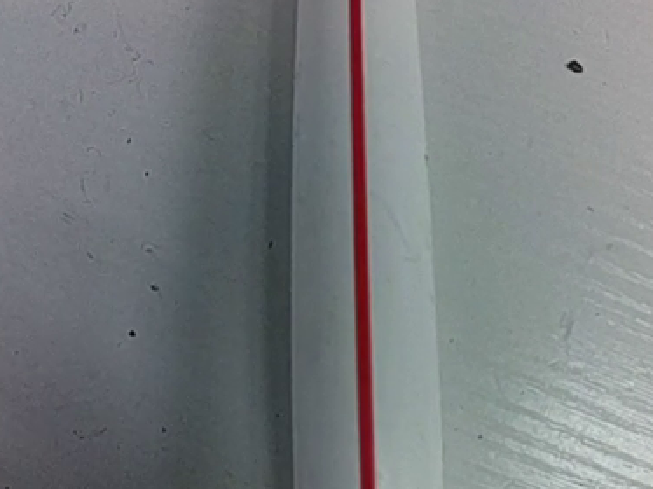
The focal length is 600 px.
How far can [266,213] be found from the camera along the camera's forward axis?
0.122 m

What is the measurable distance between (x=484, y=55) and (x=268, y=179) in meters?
0.056

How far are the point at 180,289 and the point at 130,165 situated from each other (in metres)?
0.032

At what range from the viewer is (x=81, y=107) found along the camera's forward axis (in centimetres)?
13.6

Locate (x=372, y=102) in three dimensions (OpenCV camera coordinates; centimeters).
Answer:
(1.0, -3.0, 12.4)

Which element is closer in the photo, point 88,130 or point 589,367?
point 589,367

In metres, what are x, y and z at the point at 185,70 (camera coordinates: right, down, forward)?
(-0.034, -0.041, 0.135)

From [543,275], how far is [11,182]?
0.408ft

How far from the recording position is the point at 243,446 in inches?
4.32

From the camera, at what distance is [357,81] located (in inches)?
4.92

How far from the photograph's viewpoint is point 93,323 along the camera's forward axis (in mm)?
120

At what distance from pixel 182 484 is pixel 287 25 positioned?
104 millimetres

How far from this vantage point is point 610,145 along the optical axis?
0.119 metres

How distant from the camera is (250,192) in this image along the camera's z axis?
0.124 metres

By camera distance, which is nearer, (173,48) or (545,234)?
(545,234)

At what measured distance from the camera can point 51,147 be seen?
13.4cm

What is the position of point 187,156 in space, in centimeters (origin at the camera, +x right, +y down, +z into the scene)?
(-3.1, -2.0, 12.8)

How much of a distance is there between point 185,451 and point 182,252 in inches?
1.60

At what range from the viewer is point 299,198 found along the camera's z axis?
12.0 centimetres
